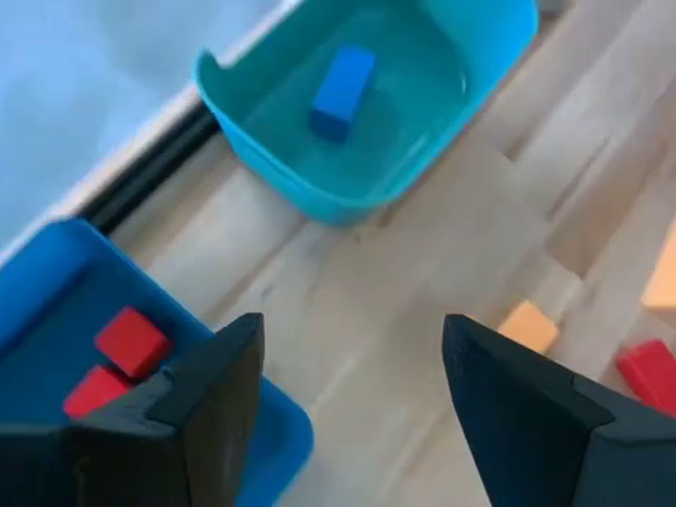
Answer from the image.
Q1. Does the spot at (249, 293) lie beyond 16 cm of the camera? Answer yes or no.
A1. Yes.

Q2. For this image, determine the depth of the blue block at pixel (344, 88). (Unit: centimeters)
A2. 31.5 cm.

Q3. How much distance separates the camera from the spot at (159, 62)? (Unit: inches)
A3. 50.2 in.

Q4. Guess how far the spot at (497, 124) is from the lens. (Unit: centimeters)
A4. 36.1 cm.

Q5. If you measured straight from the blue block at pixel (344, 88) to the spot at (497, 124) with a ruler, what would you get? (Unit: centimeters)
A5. 13.0 cm.

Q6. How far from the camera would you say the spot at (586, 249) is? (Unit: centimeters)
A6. 33.9 cm.

